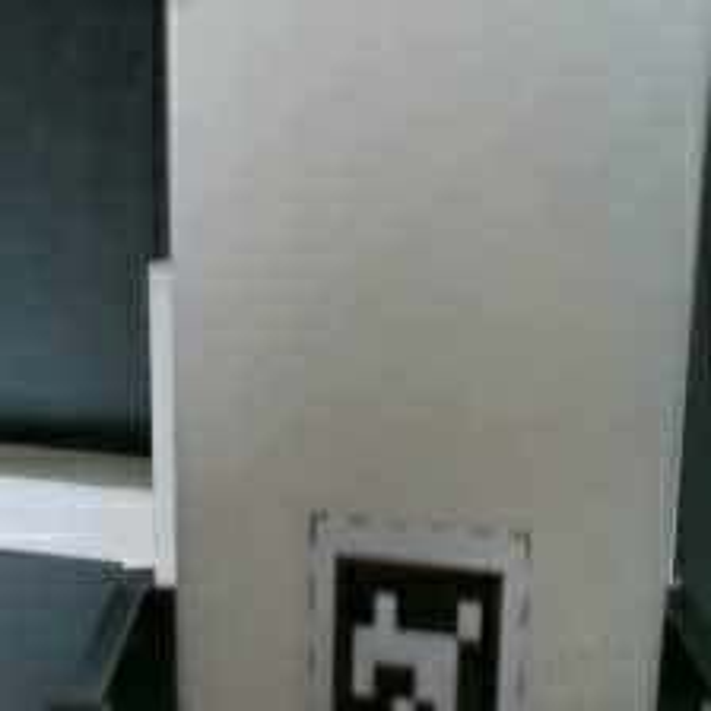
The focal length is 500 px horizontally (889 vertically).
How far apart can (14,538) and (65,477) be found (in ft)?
0.087

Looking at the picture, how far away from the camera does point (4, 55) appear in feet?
0.815

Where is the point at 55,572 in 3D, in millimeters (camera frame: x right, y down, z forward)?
(-161, 66, 266)

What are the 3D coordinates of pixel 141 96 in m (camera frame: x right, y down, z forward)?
(-0.107, -0.070, 0.246)

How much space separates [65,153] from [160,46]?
0.058m

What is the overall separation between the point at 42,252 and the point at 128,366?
2.11 inches

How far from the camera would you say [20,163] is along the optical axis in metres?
0.252

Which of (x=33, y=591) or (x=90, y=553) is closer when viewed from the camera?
(x=90, y=553)

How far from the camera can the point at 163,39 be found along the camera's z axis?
0.798ft

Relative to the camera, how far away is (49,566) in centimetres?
26.6

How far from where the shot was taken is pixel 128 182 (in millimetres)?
250

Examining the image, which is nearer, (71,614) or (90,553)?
(90,553)

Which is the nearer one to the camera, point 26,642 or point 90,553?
point 90,553

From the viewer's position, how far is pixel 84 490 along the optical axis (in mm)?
230

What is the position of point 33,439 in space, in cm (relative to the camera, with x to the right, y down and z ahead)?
(-17.2, 2.6, 26.4)

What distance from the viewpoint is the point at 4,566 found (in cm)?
26.7

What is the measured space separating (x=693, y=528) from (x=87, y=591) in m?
0.308

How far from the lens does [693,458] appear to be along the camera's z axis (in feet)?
0.794

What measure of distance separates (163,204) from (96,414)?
7.2 centimetres

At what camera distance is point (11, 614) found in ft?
0.885

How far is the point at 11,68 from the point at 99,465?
12.0cm
